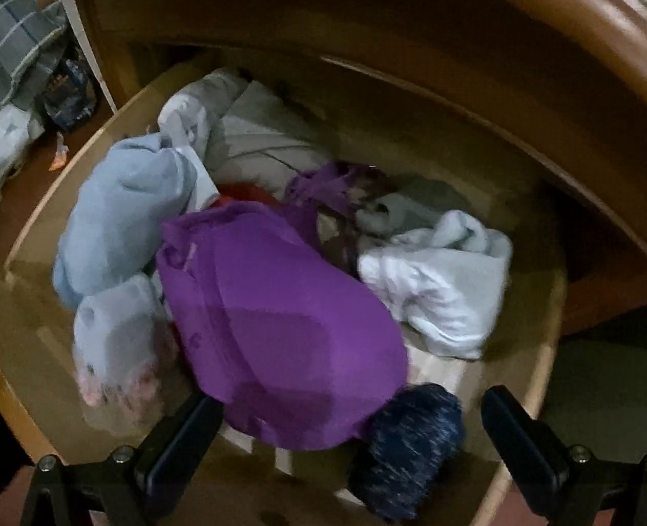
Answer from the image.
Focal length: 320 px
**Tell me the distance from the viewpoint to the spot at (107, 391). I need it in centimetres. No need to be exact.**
10

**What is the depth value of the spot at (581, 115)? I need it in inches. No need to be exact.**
3

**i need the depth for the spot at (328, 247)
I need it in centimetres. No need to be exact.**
23

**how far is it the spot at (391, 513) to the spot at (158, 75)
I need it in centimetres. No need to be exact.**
38

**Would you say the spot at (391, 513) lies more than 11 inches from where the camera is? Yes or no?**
No.

